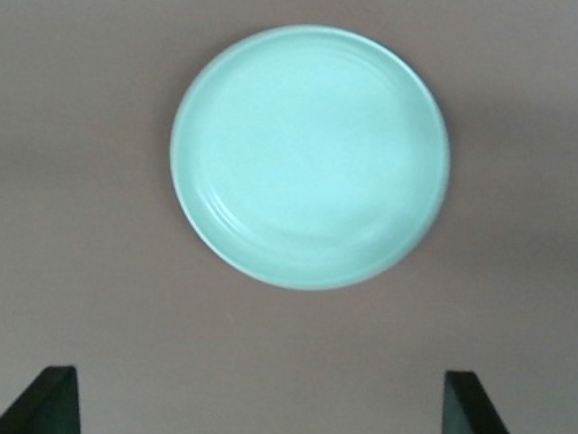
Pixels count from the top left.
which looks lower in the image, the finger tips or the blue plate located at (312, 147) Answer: the finger tips
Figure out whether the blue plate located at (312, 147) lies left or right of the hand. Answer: right
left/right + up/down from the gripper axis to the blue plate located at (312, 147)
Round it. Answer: 2 centimeters to the right / 3 centimeters up
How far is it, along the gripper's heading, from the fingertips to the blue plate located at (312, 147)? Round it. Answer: approximately 31 centimeters
